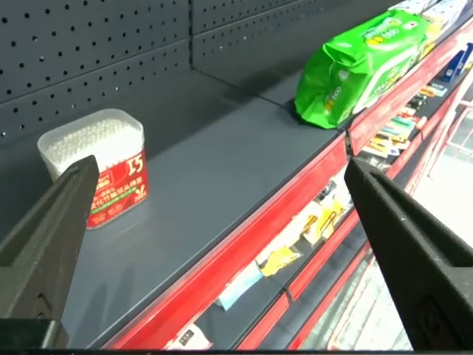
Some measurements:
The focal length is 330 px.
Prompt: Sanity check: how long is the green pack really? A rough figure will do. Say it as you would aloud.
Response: Twenty-three centimetres.

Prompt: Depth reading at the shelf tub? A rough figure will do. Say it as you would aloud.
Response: Thirty-one centimetres.

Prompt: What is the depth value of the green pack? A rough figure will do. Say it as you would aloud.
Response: Thirty-eight centimetres.

